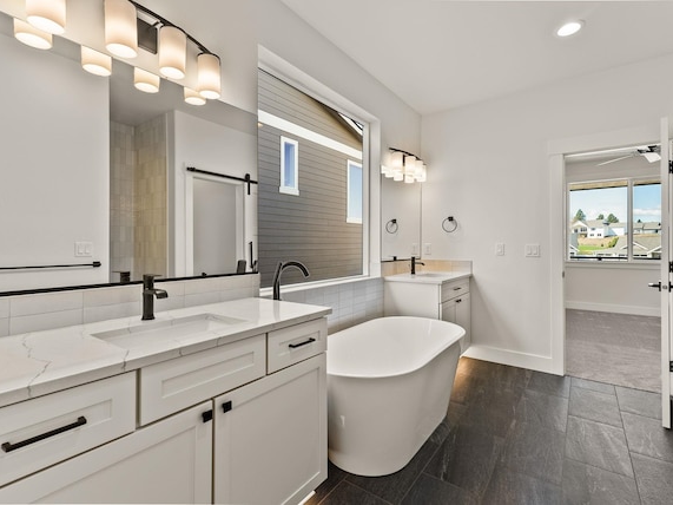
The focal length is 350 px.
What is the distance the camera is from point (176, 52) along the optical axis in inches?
62.2

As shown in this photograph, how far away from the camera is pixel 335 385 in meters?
1.75

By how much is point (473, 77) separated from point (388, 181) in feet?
3.92

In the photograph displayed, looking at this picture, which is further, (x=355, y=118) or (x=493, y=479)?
(x=355, y=118)

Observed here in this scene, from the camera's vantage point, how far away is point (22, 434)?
0.75m

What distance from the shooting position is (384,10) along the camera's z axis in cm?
229

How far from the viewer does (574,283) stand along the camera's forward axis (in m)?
6.18

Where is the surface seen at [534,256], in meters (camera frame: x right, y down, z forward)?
(1.92, 0.04, 3.34)

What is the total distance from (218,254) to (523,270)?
9.61 ft

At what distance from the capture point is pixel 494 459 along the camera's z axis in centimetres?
194

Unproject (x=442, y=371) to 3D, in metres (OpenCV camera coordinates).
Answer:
(0.65, 0.73, 2.13)

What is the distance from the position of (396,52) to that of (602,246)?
18.0ft

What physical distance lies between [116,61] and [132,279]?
36.1 inches

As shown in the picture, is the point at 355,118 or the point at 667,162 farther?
the point at 355,118

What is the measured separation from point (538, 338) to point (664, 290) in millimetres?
1236

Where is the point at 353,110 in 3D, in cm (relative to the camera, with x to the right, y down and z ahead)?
(15, -125, 305)

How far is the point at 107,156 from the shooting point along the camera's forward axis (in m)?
1.43

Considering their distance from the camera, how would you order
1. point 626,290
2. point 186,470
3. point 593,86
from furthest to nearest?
point 626,290, point 593,86, point 186,470

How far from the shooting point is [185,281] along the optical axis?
1701mm

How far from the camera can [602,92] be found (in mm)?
3037

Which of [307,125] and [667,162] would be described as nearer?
[667,162]

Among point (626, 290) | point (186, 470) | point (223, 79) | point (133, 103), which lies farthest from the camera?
point (626, 290)

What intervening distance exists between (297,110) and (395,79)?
0.96 metres
